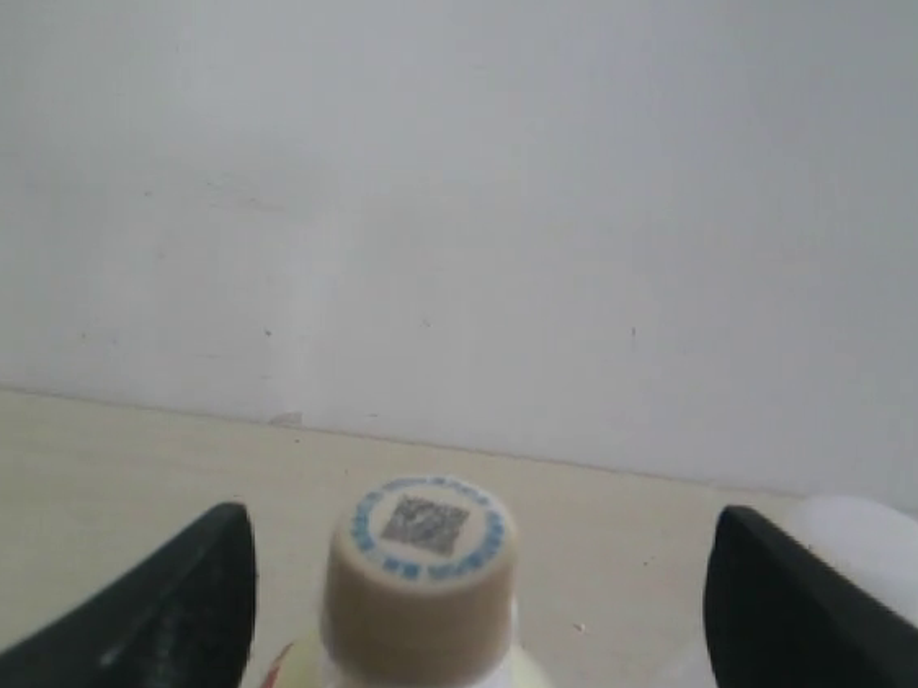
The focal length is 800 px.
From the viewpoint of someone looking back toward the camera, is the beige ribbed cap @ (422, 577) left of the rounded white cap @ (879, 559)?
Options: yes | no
no
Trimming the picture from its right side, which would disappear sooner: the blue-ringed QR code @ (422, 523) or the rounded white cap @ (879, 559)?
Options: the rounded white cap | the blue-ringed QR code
the rounded white cap
